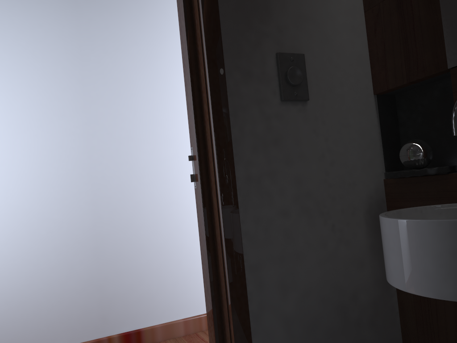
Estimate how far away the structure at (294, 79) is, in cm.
134.0
